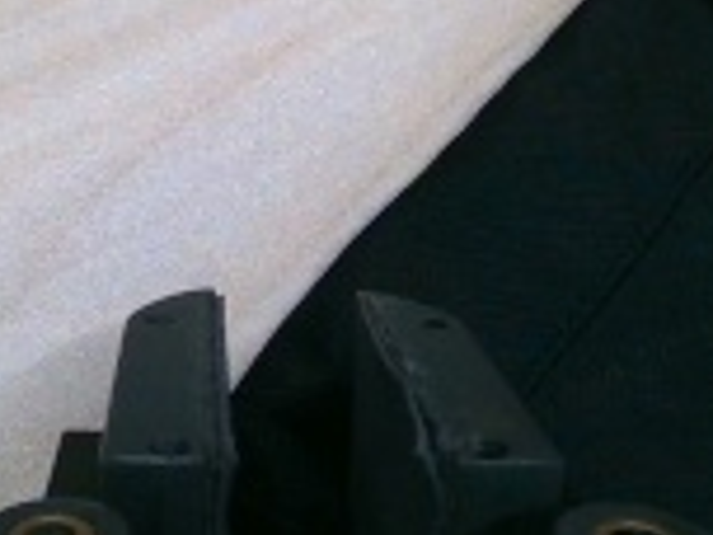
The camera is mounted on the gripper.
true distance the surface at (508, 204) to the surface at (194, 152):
3.9 centimetres
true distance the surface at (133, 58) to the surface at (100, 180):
1.8 centimetres
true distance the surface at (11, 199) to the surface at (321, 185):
3.8 centimetres
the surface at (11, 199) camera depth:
11.9 centimetres
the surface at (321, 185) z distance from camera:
12.8 centimetres
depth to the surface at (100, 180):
12.2 centimetres
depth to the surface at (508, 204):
13.0 centimetres
